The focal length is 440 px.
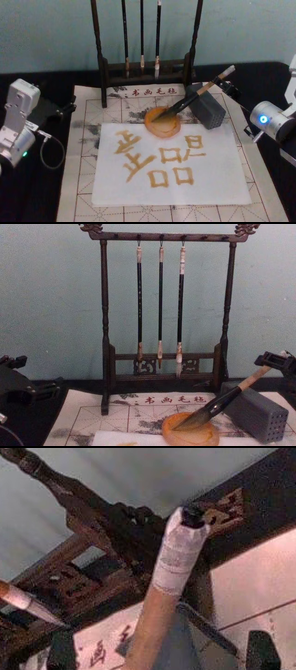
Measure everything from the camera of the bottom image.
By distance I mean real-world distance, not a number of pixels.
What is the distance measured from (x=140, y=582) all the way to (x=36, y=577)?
3.43 inches

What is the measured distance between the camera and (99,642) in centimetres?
39.8

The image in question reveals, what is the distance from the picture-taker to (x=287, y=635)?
0.262m

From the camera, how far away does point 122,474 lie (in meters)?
0.396

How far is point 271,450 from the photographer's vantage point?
0.365 meters

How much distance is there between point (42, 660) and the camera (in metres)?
0.457

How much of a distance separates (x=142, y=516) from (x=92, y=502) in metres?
0.052

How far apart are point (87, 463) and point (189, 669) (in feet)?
0.758

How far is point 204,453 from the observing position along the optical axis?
0.370m

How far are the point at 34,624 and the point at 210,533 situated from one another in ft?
0.542

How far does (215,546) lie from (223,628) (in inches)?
2.94

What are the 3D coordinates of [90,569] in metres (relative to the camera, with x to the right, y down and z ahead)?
(-0.062, 0.010, 0.472)

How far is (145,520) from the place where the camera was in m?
0.310

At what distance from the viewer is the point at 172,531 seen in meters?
0.158

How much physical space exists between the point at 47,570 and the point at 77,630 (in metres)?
0.140

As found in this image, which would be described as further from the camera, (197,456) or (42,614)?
(197,456)

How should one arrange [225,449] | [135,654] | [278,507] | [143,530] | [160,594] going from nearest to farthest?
[160,594]
[135,654]
[143,530]
[278,507]
[225,449]

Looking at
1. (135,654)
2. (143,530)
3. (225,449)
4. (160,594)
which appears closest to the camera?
(160,594)

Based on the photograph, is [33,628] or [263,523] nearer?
[263,523]

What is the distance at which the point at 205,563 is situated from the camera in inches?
13.37

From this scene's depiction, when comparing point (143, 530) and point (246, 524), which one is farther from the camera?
point (246, 524)

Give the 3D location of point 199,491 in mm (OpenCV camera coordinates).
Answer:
(48, -63, 407)

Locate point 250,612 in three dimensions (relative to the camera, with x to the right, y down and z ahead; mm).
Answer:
(67, 34, 290)
